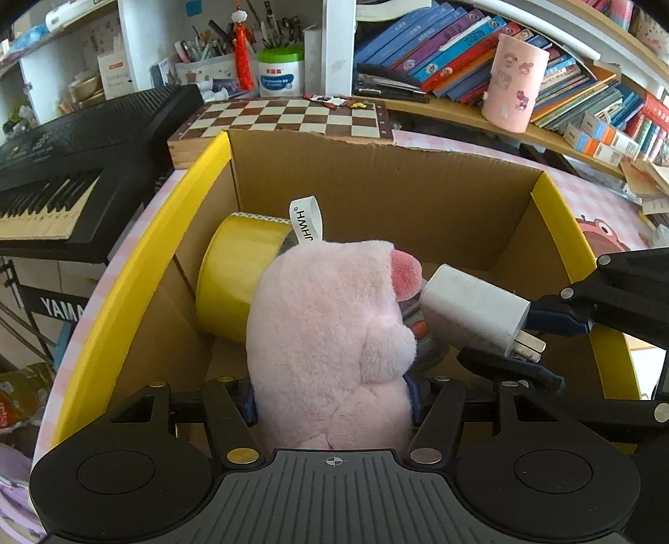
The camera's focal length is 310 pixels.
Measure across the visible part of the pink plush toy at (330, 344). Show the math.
Real size ~ 5.9 cm
Opposite edges: (246, 344), (416, 346)
Size in the image = sqrt((416 - 246)**2 + (346 - 344)**2) = 170 px
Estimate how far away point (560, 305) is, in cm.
11.5
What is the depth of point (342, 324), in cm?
9.8
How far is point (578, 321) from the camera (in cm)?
10.5
